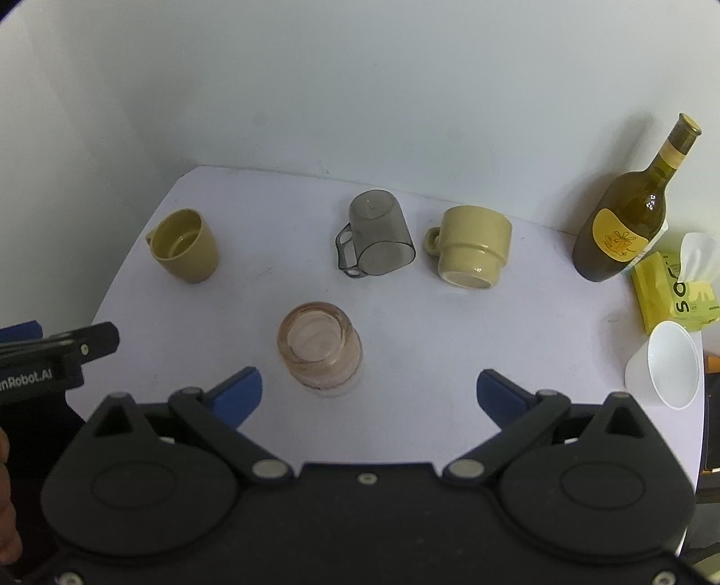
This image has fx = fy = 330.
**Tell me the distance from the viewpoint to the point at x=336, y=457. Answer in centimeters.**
32.9

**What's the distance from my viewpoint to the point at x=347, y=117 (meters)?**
0.405

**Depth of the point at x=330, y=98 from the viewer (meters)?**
0.383

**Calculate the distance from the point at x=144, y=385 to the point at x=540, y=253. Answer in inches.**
22.9

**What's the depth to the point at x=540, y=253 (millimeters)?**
432

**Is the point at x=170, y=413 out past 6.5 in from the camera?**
No

